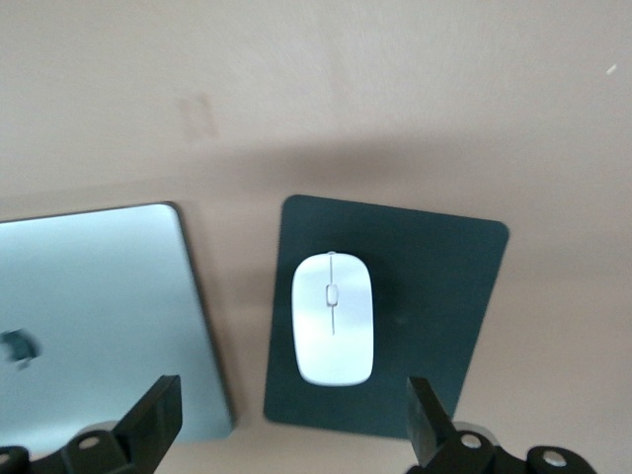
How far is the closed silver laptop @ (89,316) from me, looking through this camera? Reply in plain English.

Around 29.3 centimetres.

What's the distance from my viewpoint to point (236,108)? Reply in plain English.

The depth is 24.9 centimetres.

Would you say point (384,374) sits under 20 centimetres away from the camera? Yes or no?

no

